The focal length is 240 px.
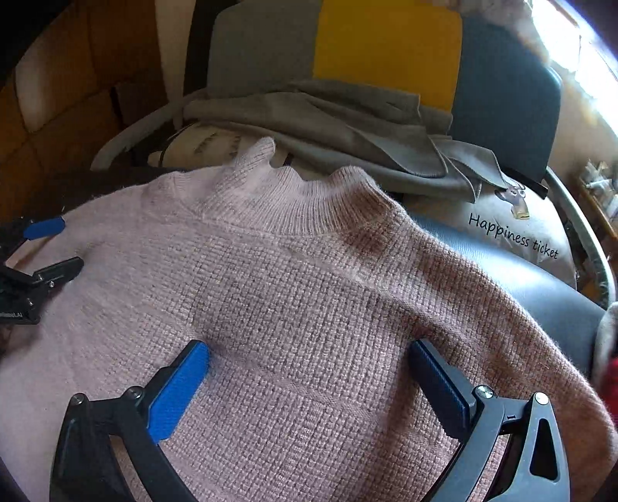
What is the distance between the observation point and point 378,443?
3.18 inches

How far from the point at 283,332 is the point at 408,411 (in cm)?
7.3

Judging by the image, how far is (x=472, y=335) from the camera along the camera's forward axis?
10.1 cm

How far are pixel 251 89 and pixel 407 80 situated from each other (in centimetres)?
44.5

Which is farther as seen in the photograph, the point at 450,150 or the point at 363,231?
the point at 450,150

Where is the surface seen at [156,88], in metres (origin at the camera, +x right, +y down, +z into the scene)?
(-0.721, -0.863, 0.725)

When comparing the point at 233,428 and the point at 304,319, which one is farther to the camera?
the point at 304,319

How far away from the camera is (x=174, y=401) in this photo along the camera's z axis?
7.0 centimetres

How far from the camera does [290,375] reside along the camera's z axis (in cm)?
10.2

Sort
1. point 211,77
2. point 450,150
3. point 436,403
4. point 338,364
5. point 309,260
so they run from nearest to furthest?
1. point 436,403
2. point 338,364
3. point 309,260
4. point 450,150
5. point 211,77

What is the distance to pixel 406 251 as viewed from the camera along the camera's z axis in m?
0.134

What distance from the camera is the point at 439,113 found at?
46.7cm

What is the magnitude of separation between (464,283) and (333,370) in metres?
0.088

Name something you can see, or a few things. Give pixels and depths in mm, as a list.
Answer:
- pink sweater (309, 278): 129 mm

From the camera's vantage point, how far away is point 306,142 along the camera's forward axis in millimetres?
430

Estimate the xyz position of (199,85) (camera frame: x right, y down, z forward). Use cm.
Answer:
(-37.2, -63.5, 58.7)

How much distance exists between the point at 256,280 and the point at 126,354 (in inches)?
3.61

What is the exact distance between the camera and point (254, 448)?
81 millimetres
